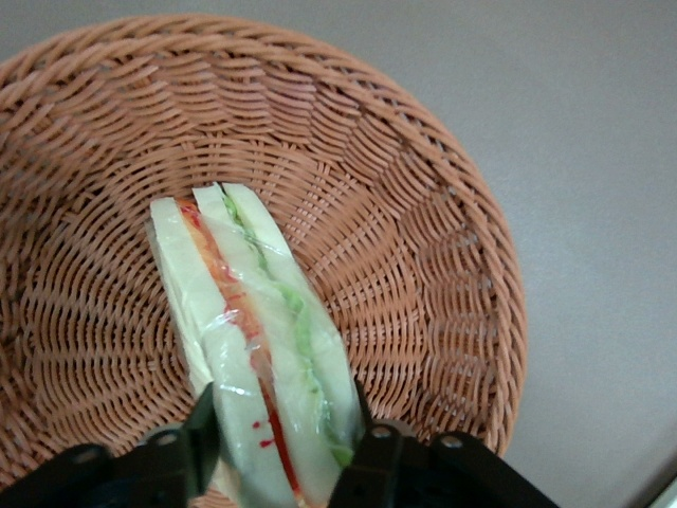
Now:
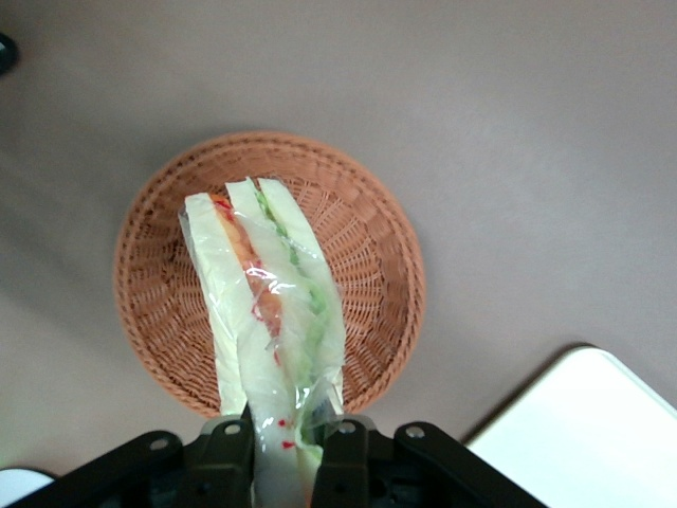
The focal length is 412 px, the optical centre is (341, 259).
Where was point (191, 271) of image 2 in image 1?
[57, 320]
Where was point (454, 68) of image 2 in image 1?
out of view
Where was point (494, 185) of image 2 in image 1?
[607, 153]
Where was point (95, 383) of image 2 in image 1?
out of view
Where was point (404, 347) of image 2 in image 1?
hidden
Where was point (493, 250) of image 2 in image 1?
[605, 263]
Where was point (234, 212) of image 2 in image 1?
moved
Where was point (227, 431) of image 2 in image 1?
on the gripper
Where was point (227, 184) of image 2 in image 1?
moved
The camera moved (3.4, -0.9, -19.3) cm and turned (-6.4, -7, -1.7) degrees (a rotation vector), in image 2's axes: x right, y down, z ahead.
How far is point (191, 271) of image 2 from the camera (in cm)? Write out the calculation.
Match in image 1: (57, 320)
Lens distortion: small
With the camera's turn undone = (57, 320) rotated by (6.4, 7, 1.7) degrees = (127, 264)
Disparity in x = 127 - 191 = -64 px
Pixels from centre = 127 - 341 = -214 px
Depth = (focal length * move right - pixels from centre * move ahead) / disparity = (412 * 3.4 - (-214) * (-19.3)) / (-64) = (1400.8 - 4130.2) / (-64) = -2729.4 / (-64) = 42.6 cm
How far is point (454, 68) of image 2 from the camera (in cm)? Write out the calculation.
Match in image 1: out of view, so can't triangulate
Depth by eye ≈ 37.8 cm
